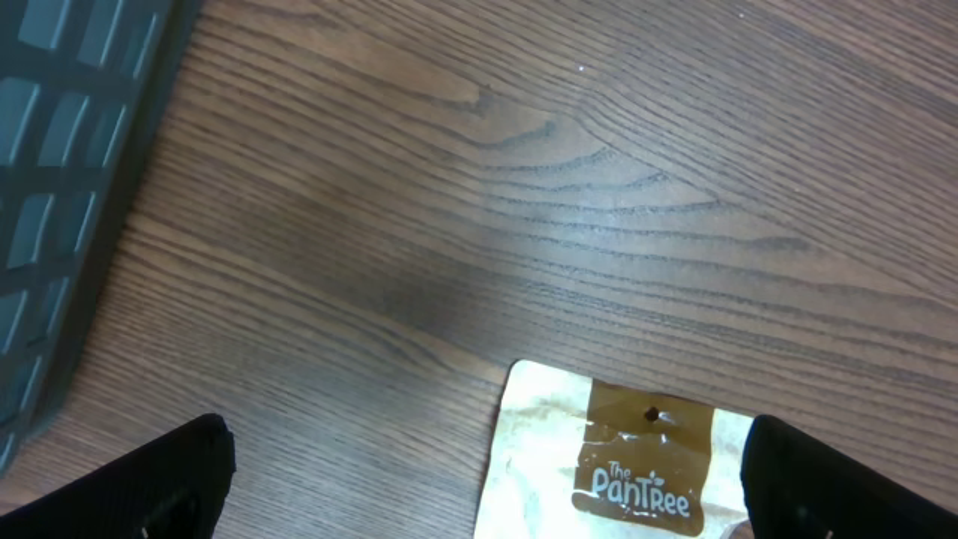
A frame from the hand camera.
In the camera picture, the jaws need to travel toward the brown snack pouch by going down.
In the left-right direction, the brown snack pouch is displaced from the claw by 2.9 inches right.
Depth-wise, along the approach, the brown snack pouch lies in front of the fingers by 4.8 inches.
